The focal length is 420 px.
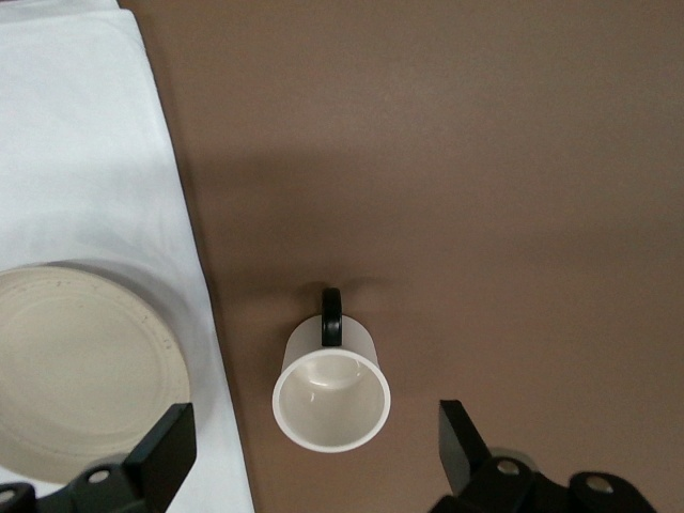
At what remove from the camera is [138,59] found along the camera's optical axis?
332 mm

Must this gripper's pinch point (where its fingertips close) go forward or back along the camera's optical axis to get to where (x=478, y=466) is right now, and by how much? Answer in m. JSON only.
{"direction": "back", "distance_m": 0.053}

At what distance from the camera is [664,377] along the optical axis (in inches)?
17.01

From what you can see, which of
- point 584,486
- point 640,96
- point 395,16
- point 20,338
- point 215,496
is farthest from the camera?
point 215,496

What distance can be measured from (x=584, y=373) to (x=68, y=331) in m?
0.51

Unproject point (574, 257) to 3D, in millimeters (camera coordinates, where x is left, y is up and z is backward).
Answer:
(-219, 1, -392)

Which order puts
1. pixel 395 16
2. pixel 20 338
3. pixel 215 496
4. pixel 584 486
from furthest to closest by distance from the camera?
pixel 215 496, pixel 20 338, pixel 395 16, pixel 584 486

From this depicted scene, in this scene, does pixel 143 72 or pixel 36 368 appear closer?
pixel 143 72

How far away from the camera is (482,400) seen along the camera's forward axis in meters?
0.43

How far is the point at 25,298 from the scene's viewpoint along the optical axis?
37.4 cm

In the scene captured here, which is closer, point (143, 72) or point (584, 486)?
point (584, 486)

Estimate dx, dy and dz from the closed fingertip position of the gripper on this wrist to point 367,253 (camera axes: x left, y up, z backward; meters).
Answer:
(-0.032, 0.064, -0.220)

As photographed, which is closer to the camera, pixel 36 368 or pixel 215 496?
pixel 36 368

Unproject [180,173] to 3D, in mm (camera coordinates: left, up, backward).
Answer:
(143, 73, -358)

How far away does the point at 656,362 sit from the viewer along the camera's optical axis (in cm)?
42.7

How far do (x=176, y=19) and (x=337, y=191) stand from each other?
18.7cm

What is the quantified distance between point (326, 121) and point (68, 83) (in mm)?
212

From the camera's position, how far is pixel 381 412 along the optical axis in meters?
0.34

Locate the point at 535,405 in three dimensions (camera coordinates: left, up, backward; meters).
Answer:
(-0.203, -0.156, -0.435)

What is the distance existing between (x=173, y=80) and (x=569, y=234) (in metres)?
0.38

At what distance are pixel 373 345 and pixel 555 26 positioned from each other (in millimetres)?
316

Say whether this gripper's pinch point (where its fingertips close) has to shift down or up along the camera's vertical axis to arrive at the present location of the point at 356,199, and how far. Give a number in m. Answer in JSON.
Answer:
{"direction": "up", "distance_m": 0.112}

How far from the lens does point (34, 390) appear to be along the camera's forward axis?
15.76 inches

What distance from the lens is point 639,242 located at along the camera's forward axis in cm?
39.0

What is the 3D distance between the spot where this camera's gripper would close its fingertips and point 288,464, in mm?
330

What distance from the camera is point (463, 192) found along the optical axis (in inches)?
14.64

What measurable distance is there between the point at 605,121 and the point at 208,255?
0.37m
